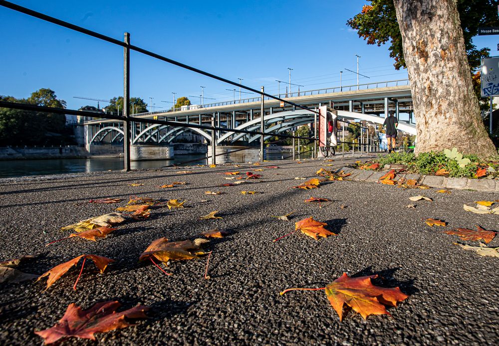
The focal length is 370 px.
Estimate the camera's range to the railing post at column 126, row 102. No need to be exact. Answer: 2.8 metres
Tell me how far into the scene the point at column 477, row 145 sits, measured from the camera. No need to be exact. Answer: 3.2 metres
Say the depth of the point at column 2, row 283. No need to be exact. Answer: 1.1 metres
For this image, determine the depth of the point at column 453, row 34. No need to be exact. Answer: 3.3 metres
